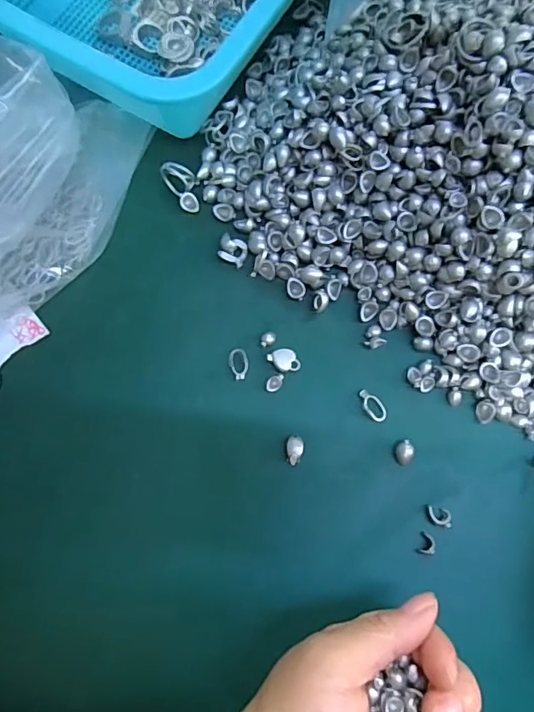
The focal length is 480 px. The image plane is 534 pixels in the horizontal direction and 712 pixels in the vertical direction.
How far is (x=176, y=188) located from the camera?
29.3 cm

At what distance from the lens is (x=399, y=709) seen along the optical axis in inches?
7.76

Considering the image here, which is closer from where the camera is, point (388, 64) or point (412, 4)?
point (388, 64)

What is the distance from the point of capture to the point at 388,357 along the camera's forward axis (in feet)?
0.91

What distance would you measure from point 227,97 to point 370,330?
17.4cm

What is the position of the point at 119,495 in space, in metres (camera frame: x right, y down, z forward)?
(-0.080, 0.075, 0.261)

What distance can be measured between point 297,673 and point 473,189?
24.3cm

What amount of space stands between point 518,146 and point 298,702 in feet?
0.88

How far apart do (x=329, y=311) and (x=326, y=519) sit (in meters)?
0.12

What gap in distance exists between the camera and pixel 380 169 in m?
0.27

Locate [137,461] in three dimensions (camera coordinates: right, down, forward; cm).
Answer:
(-7.1, 5.8, 26.6)

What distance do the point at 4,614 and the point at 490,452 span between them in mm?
268

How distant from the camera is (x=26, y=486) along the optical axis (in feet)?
0.85

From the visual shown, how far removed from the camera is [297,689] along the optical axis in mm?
187

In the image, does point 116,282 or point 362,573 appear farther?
point 116,282

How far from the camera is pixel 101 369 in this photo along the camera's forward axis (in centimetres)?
27.6

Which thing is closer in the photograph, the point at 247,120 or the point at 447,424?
the point at 447,424

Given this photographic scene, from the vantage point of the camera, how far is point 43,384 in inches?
10.68

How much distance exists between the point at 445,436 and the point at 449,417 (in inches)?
0.44

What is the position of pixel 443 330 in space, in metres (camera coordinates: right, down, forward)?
(0.099, -0.015, 0.271)

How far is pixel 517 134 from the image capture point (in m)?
0.23
